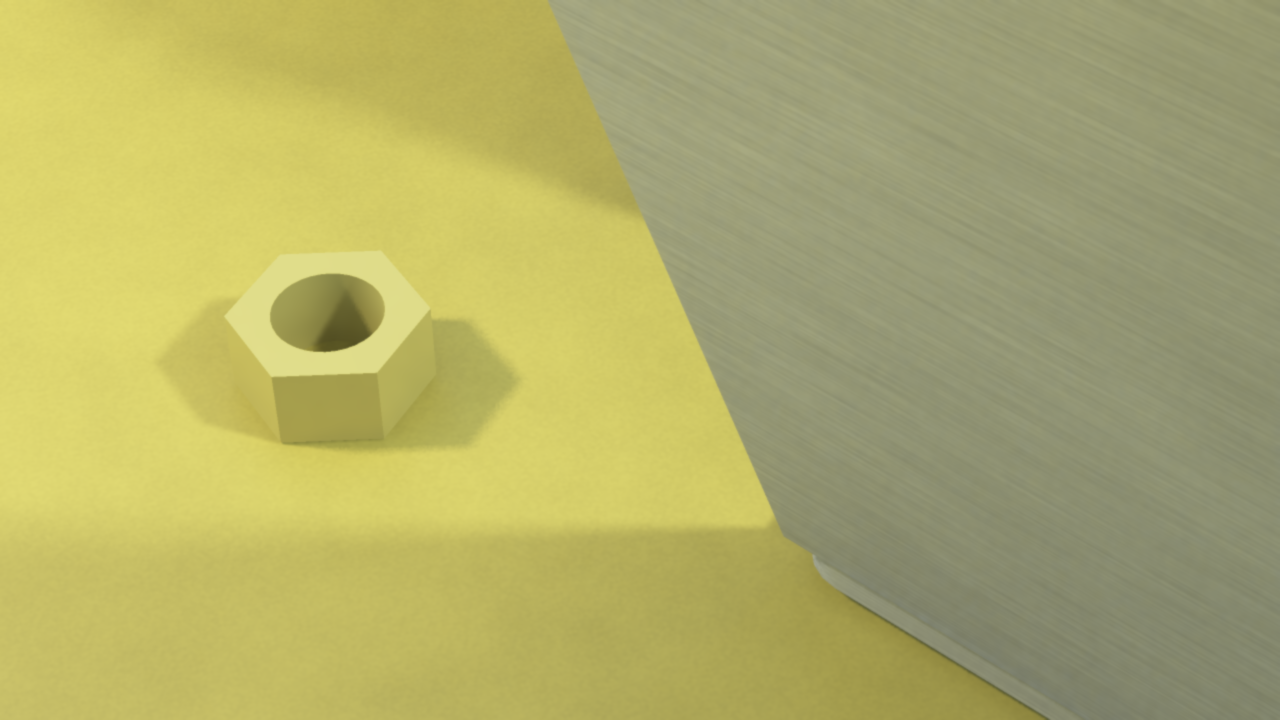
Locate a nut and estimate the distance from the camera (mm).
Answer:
(327, 313), 408 mm

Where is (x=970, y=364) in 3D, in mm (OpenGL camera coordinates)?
(33, 0, -275)

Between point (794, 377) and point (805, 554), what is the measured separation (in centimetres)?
7.0

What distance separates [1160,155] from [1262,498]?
5.3 centimetres

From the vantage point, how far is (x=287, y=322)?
404mm

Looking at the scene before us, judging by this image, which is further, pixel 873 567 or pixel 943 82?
pixel 873 567

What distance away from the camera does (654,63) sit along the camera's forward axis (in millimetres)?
265

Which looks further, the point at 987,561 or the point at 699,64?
the point at 987,561

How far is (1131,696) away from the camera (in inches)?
12.97

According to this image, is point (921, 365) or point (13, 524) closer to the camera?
point (921, 365)

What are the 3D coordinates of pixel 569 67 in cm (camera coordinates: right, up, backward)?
(-1.2, 4.9, -45.8)

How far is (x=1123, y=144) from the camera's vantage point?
0.22 meters

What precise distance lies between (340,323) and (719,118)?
153 mm

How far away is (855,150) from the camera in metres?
0.25

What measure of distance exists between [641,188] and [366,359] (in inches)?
4.01

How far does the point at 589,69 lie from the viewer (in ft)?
0.91

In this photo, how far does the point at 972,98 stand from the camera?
22.6cm

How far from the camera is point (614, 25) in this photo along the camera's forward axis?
0.867ft
